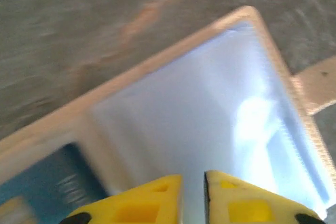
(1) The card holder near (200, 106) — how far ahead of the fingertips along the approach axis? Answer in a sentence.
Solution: The approach-axis offset between the TCP and the card holder near (200, 106) is 0.023 meters.
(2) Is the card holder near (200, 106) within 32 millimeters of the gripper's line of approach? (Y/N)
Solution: Y
